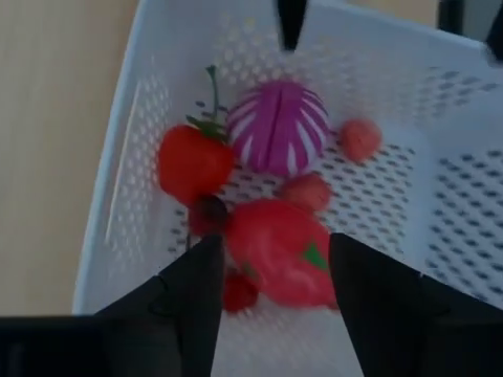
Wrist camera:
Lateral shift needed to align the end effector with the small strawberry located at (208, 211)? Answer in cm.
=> left 3 centimetres
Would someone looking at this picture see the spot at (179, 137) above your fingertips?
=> yes
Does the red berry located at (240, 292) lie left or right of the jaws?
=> left
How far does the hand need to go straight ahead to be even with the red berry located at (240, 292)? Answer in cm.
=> 6 centimetres
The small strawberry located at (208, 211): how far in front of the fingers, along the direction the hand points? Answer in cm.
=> 7 centimetres
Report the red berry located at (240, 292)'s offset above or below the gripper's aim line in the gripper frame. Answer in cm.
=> down 6 centimetres
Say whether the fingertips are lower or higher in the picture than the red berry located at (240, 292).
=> higher
